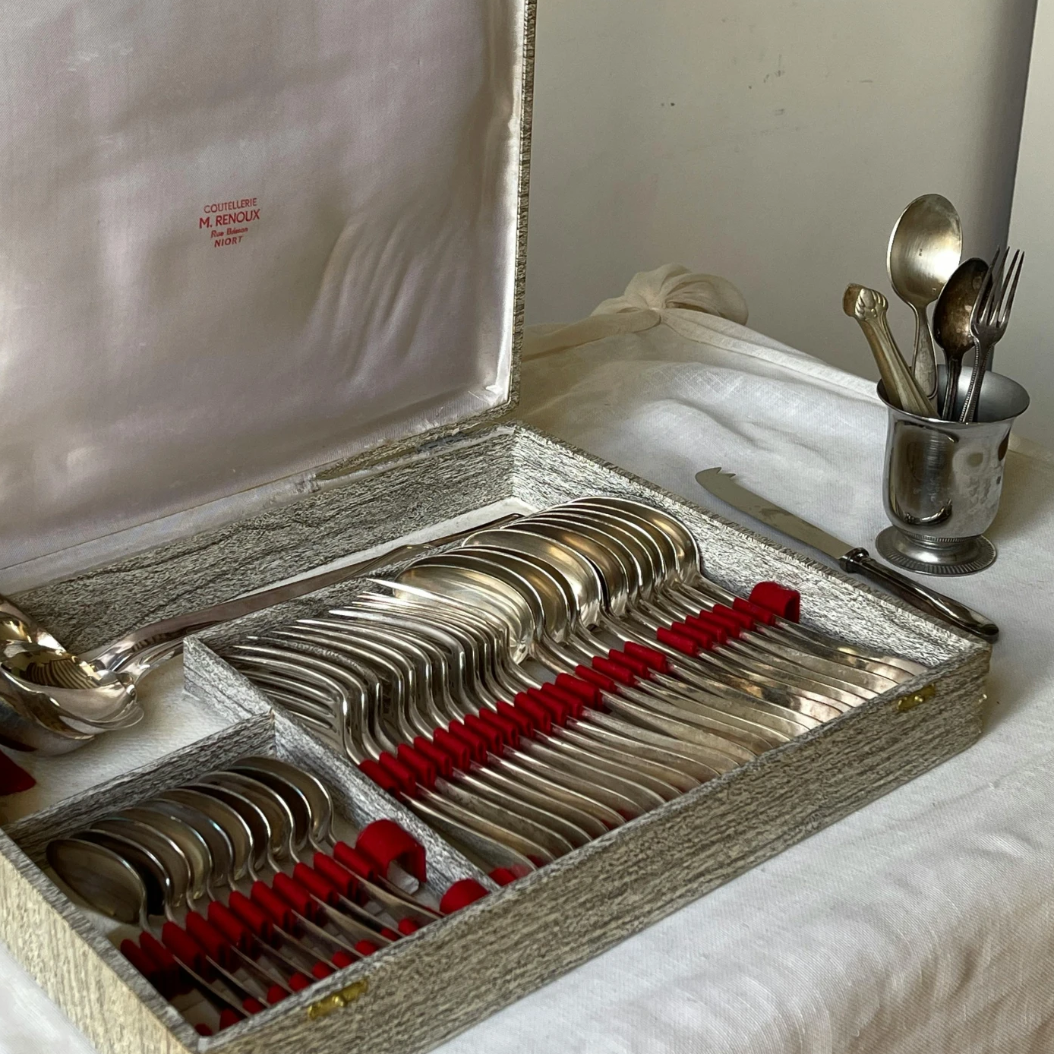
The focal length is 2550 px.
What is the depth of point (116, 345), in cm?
129.4
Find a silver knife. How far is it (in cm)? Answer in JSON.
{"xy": [844, 554], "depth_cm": 133.1}
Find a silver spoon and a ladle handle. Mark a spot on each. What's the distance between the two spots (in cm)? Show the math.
Silver spoon: pixel (924, 269), depth ~ 138.2 cm
Ladle handle: pixel (182, 626), depth ~ 125.3 cm
Difference in the image plane ~ 43.0 cm
Depth difference = 138.2 - 125.3 = 12.9 cm
Distance = sqrt(difference in the image plane**2 + depth difference**2) = sqrt(43.0**2 + 12.9**2) = 44.9 cm
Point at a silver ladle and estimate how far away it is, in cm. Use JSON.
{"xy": [76, 682], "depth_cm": 121.1}
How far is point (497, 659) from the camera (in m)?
1.24
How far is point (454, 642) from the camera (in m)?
1.23
